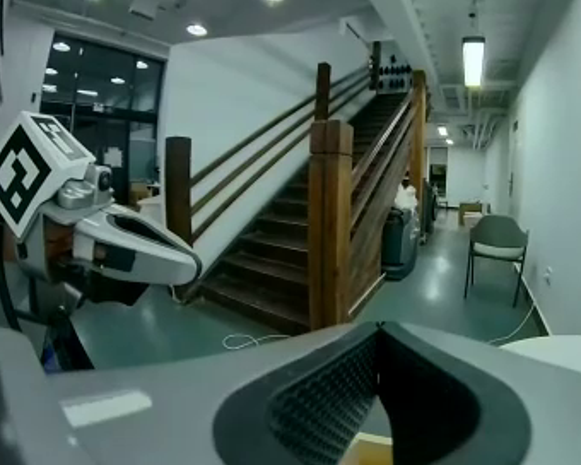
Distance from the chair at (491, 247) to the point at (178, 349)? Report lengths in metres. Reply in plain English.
About 2.26 m apart.
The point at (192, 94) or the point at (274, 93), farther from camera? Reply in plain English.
The point at (274, 93).
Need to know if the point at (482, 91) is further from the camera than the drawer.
I can't find the drawer in this picture.
